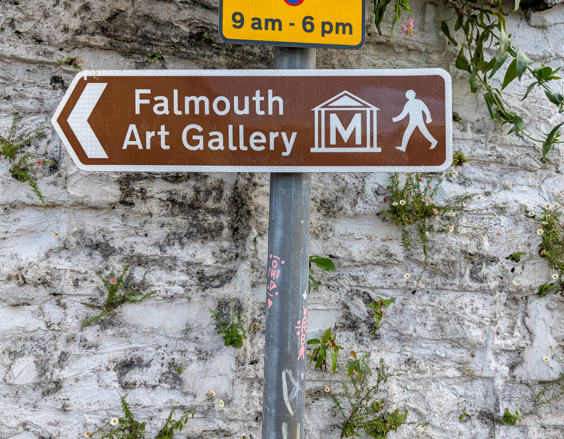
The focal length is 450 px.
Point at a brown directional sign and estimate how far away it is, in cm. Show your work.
Pixel: (258, 119)
Endpoints: (52, 119), (450, 119)
Apparent size = 450 − 52 = 398 px
Real size ≈ 74.0 cm
Depth = focal length × real size / apparent size = 450 × 74.0 / 398 = 83.7 cm
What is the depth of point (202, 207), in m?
1.230
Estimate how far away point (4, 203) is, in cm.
117.8
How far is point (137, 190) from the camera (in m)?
1.216
